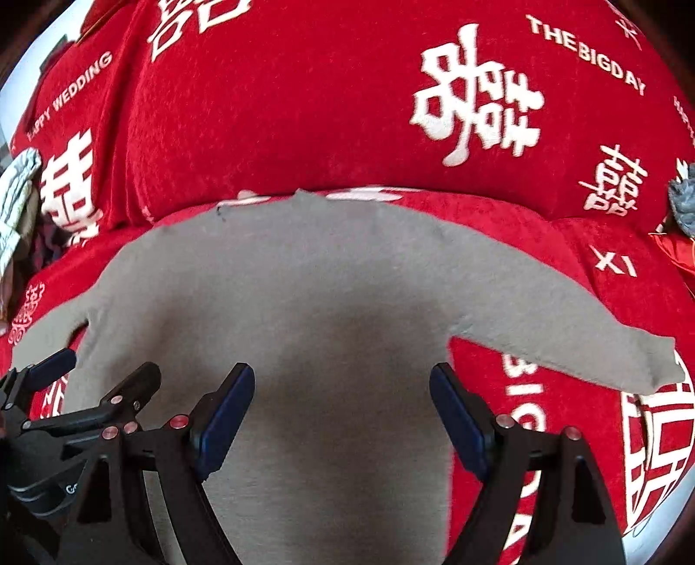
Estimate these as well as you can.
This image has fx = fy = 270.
Distance (point (461, 96), the small grey knit sweater seen at (304, 283)): 29.4 cm
Distance (point (372, 280), point (432, 268)): 5.9 cm
Distance (point (215, 314), point (312, 233)): 13.4 cm
Distance (point (517, 117), point (432, 488)): 41.0 cm
point (372, 280) depth: 23.5 cm
